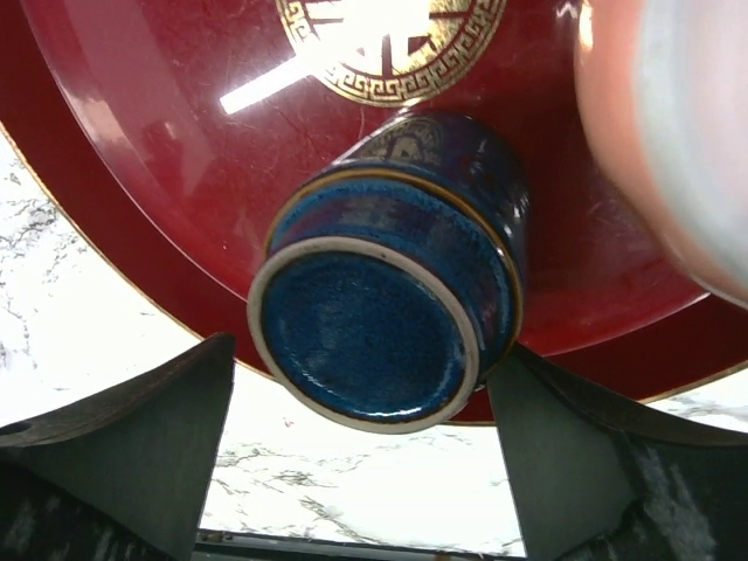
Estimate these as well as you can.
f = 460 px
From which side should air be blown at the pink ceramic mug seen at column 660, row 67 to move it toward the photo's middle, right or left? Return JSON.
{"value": "right"}
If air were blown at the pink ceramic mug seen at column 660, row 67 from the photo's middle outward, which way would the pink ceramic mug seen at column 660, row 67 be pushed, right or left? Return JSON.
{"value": "right"}
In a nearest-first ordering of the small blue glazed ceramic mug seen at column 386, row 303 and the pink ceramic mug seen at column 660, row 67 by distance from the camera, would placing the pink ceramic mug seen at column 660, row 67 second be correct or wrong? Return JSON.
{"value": "wrong"}
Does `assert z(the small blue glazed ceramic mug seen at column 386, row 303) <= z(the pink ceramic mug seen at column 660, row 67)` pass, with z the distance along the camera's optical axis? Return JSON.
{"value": "no"}
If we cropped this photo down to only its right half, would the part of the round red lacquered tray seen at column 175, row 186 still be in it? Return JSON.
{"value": "no"}
